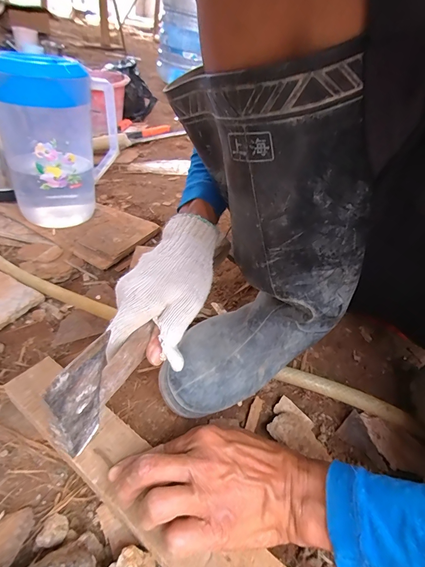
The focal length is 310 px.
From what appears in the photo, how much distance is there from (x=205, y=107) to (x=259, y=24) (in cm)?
7.9

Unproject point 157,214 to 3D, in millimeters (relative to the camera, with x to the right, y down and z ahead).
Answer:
(-121, -150, 666)

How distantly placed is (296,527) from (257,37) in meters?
0.32

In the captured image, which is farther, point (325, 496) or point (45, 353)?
point (45, 353)

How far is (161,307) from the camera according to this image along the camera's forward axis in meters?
0.29

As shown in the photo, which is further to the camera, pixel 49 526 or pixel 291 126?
pixel 49 526

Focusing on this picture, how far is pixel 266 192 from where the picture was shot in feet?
0.73

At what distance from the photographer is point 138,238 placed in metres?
0.58

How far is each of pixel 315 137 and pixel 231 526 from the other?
0.27 metres

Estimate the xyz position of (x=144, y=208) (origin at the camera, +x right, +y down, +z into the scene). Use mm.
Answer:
(-153, -168, 685)

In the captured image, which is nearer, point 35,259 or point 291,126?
point 291,126

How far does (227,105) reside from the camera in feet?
0.65

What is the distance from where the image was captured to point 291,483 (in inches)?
9.65

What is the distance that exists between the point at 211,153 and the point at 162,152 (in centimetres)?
74.2

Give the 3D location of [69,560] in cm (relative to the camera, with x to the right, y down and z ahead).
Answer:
(-11.0, 21.2, 23.7)

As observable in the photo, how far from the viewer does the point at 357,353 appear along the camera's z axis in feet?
1.46

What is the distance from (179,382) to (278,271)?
0.520 feet

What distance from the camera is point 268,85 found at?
0.17 metres

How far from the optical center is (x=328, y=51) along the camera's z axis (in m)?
0.16

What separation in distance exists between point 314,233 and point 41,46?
1.27 metres

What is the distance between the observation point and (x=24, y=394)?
1.067ft

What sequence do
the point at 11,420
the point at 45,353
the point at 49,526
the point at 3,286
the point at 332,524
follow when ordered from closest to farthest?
the point at 332,524 < the point at 49,526 < the point at 11,420 < the point at 45,353 < the point at 3,286

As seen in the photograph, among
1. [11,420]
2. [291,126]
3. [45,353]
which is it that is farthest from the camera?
[45,353]
